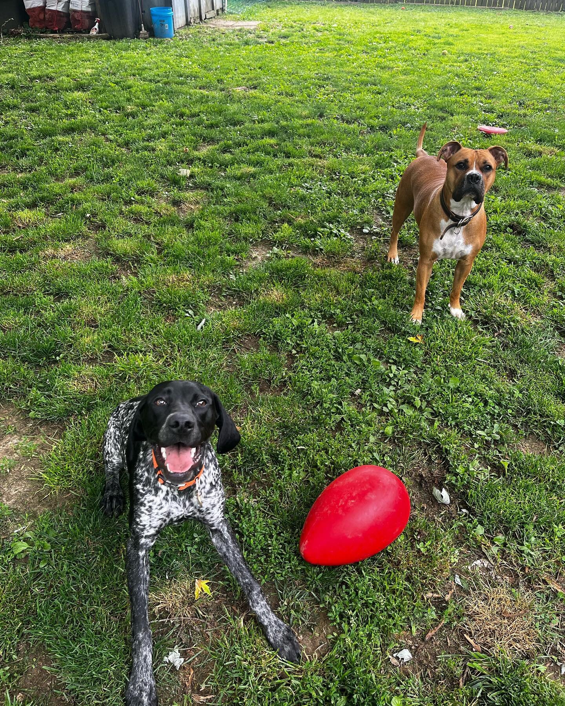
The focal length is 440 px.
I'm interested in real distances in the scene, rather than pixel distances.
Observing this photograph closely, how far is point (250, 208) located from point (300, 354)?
8.41 ft

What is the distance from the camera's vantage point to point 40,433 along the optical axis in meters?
3.17

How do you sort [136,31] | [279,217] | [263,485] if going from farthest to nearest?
[136,31] > [279,217] > [263,485]

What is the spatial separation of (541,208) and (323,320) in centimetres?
382

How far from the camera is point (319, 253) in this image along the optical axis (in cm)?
504

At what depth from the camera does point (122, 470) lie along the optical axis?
3068 millimetres

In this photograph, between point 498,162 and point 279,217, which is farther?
point 279,217

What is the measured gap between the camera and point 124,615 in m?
2.34

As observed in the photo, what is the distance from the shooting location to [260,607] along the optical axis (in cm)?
234

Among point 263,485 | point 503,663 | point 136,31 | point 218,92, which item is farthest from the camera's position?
point 136,31

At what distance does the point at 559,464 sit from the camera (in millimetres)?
3070

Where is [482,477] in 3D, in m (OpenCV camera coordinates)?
(1.35, 0.84, 3.00)

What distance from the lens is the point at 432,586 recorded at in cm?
251

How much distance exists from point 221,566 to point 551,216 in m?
5.79

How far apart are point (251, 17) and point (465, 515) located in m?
20.0

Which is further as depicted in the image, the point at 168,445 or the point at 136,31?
the point at 136,31

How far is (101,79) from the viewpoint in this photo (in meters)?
9.20

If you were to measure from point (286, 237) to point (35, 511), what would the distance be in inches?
147

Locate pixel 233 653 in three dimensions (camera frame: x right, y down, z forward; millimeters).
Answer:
(-248, 1514, 2230)

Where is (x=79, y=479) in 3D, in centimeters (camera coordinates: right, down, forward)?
(-133, 83, 290)

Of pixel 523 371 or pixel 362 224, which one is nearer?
pixel 523 371

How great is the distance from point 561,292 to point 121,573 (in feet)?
15.4

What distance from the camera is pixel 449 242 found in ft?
12.6
